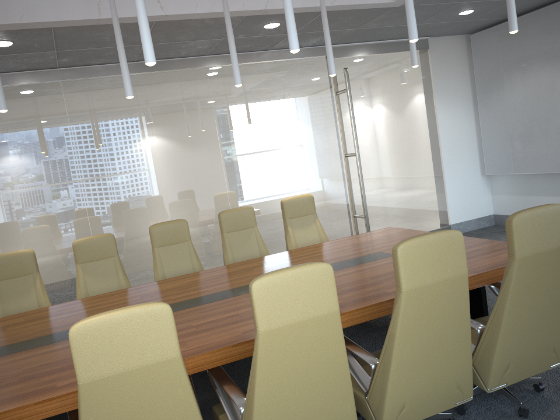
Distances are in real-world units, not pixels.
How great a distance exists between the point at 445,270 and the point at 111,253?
379 centimetres

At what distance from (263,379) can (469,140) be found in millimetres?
8021

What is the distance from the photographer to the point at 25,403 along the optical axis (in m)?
2.64

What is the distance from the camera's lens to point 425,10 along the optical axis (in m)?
6.92

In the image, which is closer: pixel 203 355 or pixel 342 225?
pixel 203 355

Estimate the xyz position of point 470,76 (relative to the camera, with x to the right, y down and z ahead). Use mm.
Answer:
(3422, -2395, 9351)

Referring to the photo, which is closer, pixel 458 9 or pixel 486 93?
pixel 458 9

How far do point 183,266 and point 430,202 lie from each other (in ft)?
16.9

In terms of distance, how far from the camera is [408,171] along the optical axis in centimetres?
895

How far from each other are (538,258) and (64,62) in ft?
19.3

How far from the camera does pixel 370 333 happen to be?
529 cm

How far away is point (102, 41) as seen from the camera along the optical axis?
19.2 ft

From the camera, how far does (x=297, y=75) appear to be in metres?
8.08

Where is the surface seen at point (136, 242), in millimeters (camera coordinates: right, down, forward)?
(-2033, 458, 7286)

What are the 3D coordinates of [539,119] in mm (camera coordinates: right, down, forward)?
(4052, -1409, 8142)

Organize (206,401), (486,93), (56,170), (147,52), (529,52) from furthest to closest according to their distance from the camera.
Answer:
(486,93) > (529,52) > (56,170) > (206,401) > (147,52)

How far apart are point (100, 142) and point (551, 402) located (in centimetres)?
599

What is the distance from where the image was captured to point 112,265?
5.46m

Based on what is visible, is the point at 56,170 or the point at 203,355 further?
the point at 56,170

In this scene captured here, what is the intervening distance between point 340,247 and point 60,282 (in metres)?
3.97

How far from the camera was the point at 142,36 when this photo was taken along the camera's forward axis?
320cm

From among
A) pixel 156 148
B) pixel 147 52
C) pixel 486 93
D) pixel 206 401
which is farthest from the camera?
pixel 486 93

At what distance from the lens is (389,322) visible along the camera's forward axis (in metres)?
5.52
